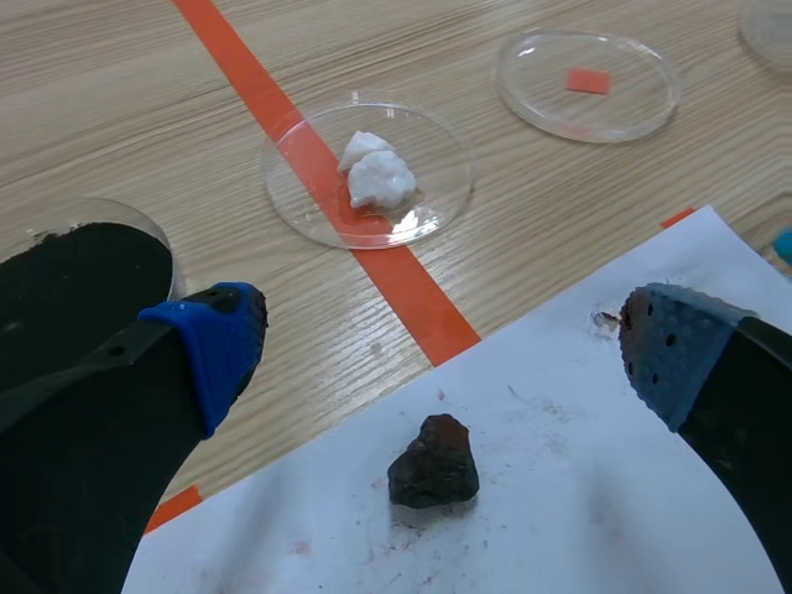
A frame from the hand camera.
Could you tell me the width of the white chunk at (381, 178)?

2.7 cm

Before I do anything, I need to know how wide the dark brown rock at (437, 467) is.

2.3 cm

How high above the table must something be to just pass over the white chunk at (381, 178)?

1.5 cm

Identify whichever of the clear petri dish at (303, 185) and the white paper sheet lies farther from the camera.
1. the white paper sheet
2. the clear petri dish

2.

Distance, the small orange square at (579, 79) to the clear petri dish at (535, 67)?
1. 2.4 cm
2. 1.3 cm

1.

